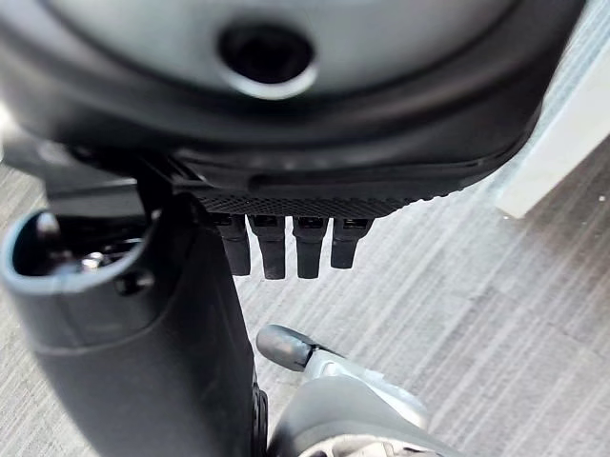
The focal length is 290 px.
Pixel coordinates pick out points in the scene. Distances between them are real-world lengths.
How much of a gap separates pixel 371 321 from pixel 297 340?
5.29 inches

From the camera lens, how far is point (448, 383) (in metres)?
0.474

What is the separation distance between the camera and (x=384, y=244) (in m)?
0.522

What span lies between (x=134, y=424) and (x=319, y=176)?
0.215 ft

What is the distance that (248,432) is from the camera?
0.084 m

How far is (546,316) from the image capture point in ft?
1.502

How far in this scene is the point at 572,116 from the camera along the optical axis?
0.986 ft

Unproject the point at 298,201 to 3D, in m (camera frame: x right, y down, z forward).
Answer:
(-0.002, -0.011, 0.082)

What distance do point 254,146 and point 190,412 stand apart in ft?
0.190

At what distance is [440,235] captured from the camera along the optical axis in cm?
50.6

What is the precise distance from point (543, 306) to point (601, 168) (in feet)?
0.823

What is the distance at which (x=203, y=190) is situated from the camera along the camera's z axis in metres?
0.069

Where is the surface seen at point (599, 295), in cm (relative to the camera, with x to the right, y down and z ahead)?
(46.6, 9.0, 44.7)

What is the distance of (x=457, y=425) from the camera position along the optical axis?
464 mm

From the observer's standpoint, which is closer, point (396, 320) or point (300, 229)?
point (300, 229)

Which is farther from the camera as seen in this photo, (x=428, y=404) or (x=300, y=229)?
(x=428, y=404)

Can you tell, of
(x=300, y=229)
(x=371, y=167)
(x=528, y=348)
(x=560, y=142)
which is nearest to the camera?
(x=371, y=167)

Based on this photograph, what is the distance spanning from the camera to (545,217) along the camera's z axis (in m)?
0.477

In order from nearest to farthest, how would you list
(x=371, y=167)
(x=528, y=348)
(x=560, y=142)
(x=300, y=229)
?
(x=371, y=167) → (x=300, y=229) → (x=560, y=142) → (x=528, y=348)

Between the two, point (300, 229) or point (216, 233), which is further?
point (300, 229)

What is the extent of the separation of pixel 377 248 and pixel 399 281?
0.225 feet

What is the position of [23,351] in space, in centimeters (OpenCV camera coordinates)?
(-60.2, 24.3, 60.7)

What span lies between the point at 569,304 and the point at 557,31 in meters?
0.575
